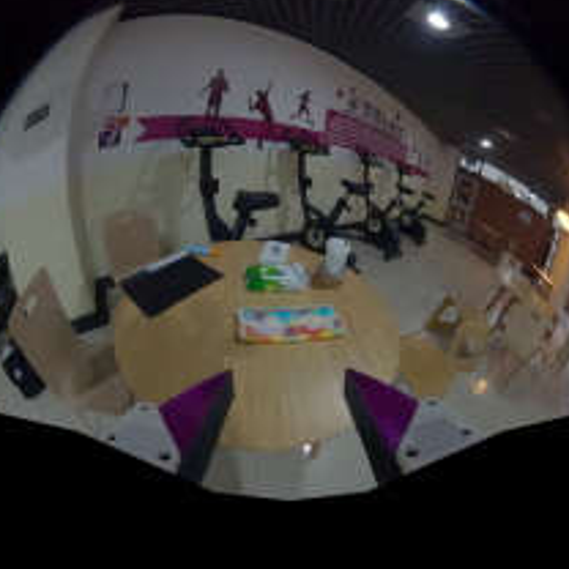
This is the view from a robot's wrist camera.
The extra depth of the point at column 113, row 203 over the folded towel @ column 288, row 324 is 3 feet.
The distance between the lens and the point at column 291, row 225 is 10 feet.
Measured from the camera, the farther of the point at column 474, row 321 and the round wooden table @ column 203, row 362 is the point at column 474, row 321.
